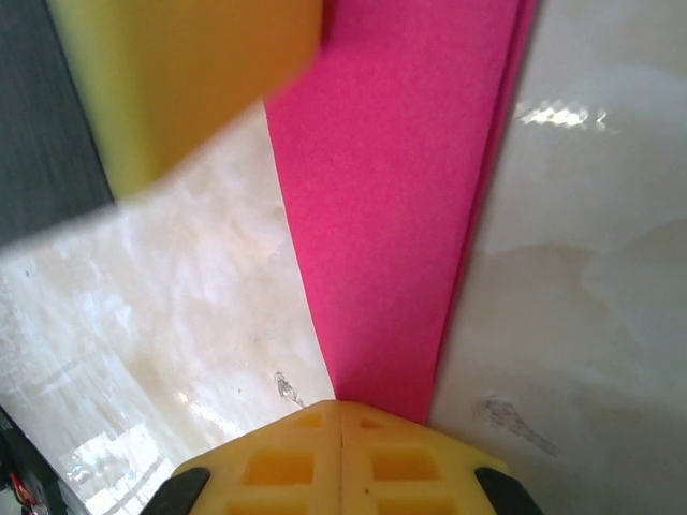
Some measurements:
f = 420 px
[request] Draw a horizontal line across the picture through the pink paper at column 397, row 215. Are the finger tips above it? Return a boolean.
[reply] false
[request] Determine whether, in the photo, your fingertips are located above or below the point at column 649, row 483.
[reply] above
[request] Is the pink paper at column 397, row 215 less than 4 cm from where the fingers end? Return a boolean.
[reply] false
